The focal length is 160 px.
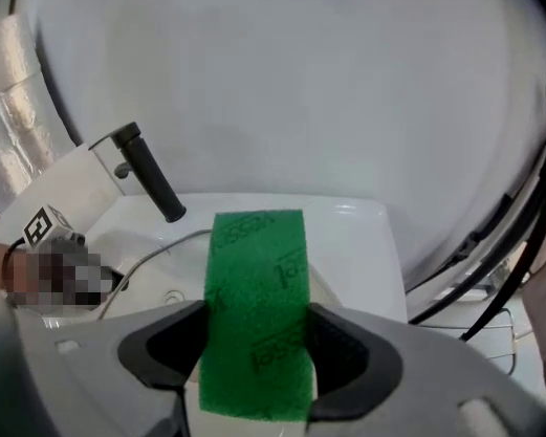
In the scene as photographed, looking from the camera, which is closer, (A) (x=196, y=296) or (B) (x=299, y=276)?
(B) (x=299, y=276)

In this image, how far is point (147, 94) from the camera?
0.185 m

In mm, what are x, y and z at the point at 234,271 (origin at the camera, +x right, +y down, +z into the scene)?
(-27, 38, 104)

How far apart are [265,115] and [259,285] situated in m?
0.197

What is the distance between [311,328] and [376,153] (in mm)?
195

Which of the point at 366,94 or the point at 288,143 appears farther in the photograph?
the point at 288,143

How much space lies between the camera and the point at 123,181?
364 mm

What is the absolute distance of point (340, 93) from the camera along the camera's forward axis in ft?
0.461

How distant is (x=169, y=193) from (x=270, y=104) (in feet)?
0.696

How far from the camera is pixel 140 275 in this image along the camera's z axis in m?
0.286

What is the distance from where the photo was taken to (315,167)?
208 millimetres

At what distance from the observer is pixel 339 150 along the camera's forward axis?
0.182 meters

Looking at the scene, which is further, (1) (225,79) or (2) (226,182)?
(2) (226,182)

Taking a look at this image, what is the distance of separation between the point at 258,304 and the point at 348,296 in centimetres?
9.1

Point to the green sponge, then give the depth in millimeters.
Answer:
(257,260), 108 millimeters

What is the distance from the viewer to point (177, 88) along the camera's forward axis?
176 millimetres

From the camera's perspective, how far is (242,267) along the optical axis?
0.105 m

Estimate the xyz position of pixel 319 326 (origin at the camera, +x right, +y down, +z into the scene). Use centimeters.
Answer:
(2.9, 6.5, 8.3)
